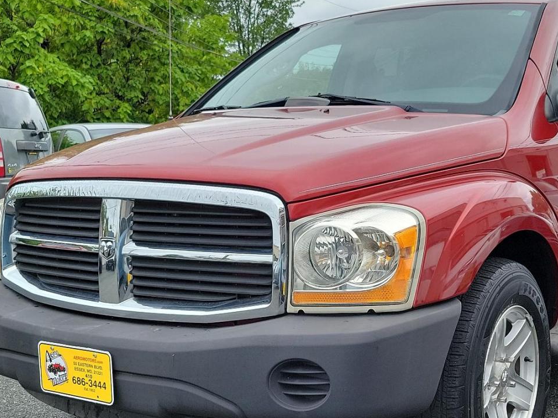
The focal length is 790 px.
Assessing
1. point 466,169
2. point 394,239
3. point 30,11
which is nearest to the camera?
point 394,239

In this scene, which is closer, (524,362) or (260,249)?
(260,249)

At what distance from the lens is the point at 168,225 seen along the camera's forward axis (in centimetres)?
239

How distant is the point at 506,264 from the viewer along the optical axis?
8.51 ft

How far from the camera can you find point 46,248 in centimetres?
270

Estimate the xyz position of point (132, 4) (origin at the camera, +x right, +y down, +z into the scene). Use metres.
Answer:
(-4.40, -6.16, 24.55)

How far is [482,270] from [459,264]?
24 centimetres

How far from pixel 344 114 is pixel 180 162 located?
79 centimetres

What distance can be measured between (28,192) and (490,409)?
1.72 meters

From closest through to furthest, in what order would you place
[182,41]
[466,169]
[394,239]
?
[394,239] → [466,169] → [182,41]

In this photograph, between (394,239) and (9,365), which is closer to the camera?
(394,239)

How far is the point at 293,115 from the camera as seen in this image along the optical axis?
9.88 ft

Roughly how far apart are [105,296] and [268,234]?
59cm

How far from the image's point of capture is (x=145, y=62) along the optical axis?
83.0ft

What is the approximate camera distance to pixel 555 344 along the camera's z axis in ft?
9.63

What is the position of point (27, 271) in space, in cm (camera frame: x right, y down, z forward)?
(-87, 22, 283)

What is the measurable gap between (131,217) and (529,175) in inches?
55.4

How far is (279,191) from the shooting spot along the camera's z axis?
2.21 m

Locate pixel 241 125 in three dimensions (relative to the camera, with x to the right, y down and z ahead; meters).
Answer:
(-0.13, -0.31, 2.92)

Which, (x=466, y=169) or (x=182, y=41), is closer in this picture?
(x=466, y=169)

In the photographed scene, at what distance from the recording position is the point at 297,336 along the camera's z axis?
212cm

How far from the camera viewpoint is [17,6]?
2069cm

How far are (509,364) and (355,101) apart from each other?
3.98 ft
